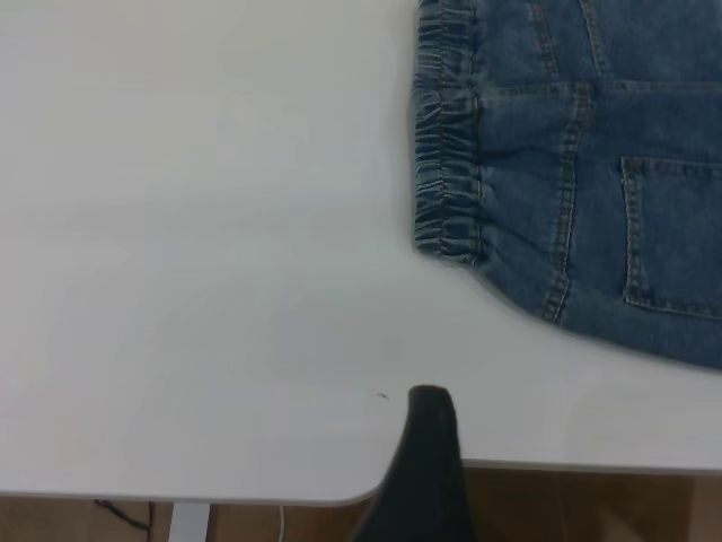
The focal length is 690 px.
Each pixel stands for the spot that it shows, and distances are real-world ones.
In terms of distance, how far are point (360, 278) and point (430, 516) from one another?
13.89 inches

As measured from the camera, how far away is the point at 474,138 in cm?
44.2

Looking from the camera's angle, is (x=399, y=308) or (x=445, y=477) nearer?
(x=445, y=477)

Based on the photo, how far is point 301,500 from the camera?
373 mm

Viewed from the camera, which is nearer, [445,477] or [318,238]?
[445,477]

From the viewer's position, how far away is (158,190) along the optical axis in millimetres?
460

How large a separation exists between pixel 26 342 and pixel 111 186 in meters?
0.114

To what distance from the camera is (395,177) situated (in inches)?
18.32

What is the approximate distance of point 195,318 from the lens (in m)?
0.424

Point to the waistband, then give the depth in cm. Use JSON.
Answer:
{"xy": [446, 171], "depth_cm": 43.7}

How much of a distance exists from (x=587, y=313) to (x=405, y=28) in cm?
25.8

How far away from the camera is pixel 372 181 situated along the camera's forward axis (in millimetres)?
464

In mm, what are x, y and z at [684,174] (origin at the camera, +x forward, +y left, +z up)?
(440, -199, 66)

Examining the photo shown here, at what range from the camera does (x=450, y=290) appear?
0.431 metres

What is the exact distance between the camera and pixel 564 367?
407 mm

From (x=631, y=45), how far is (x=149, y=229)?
0.342 meters

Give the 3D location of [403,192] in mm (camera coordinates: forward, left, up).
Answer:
(461, -23, 58)
